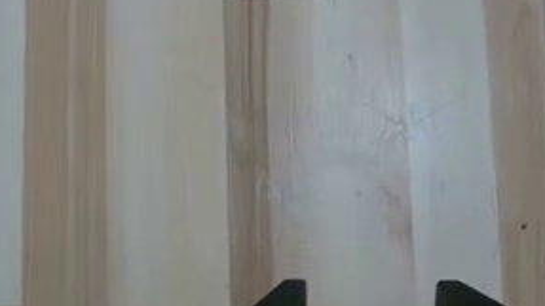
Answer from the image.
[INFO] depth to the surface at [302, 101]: 12 inches
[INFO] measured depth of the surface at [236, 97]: 12 inches
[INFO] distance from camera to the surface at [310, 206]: 11 inches
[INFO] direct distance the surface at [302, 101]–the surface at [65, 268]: 5 inches
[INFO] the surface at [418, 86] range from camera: 12 inches
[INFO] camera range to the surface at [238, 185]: 11 inches
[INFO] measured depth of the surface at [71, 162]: 11 inches
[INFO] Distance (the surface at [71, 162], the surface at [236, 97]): 3 inches
